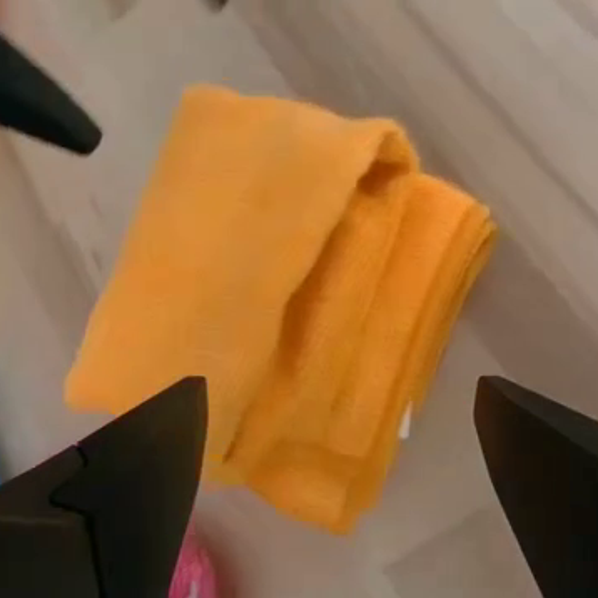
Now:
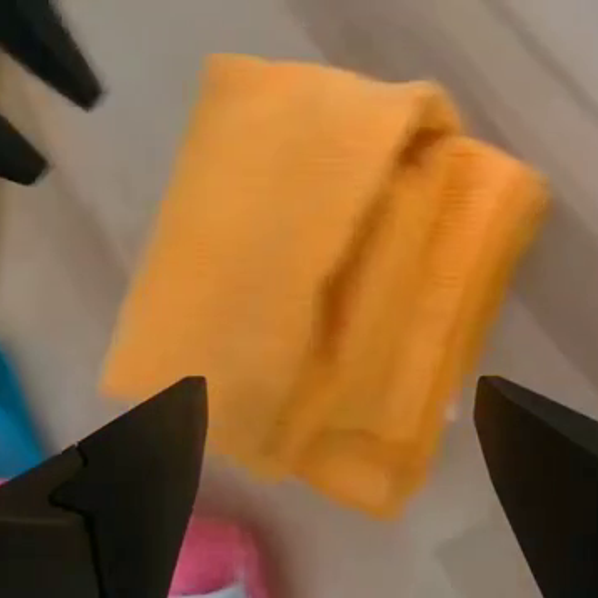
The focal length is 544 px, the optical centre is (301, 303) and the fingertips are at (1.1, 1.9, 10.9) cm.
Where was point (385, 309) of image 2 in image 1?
[344, 327]
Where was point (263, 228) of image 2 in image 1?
[231, 246]
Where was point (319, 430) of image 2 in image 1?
[277, 442]
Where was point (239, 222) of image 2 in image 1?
[208, 241]
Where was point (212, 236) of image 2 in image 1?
[182, 252]
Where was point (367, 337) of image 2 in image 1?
[327, 352]
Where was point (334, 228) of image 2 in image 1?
[300, 246]
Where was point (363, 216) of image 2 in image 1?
[326, 237]
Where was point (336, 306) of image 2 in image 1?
[296, 324]
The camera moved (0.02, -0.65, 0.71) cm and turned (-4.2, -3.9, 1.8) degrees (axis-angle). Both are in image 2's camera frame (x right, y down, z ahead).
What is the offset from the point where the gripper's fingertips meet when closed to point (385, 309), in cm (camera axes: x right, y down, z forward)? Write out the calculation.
Match in image 1: (344, 327)
Lens distortion: small
Without the rotation = (344, 327) rotated by (4.2, 3.9, -1.8) degrees = (382, 285)
Shift in y = 285 - 309 = -24 px
Pixels from centre = 285 - 303 = -18 px
Depth = (focal length × move down - pixels from centre × move ahead) / shift = (544 × (-0.65) - (-18) × 0.71) / (-24) = (-353.6 - (-12.78)) / (-24) = -340.82 / (-24) = 14.2 cm
Right of the camera = (x - centre x) × depth / focal length = (385 - 301) × 14.2 / 544 = 2.2 cm
Down from the camera = (y - centre y) × depth / focal length = (309 - 303) × 14.2 / 544 = 0.2 cm
From the fingertips = (right, down, depth) - fingertips = (2.2, 0.2, 14.2) - (1.1, 1.9, 10.9) = (1.1, -1.7, 3.3) cm
Between the fingers? no
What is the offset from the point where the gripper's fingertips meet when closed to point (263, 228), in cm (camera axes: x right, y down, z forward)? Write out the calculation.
Match in image 1: (231, 246)
Lens distortion: small
Without the rotation = (231, 246) rotated by (4.2, 3.9, -1.8) degrees = (265, 207)
Shift in y = 207 - 228 = -21 px
Pixels from centre = 207 - 303 = -96 px
Depth = (focal length × move down - pixels from centre × move ahead) / shift = (544 × (-0.65) - (-96) × 0.71) / (-21) = (-353.6 - (-68.16)) / (-21) = -285.44 / (-21) = 13.6 cm
Right of the camera = (x - centre x) × depth / focal length = (263 - 301) × 13.6 / 544 = -0.9 cm
Down from the camera = (y - centre y) × depth / focal length = (228 - 303) × 13.6 / 544 = -1.9 cm
From the fingertips = (right, down, depth) - fingertips = (-0.9, -1.9, 13.6) - (1.1, 1.9, 10.9) = (-2.0, -3.8, 2.7) cm
Between the fingers? no
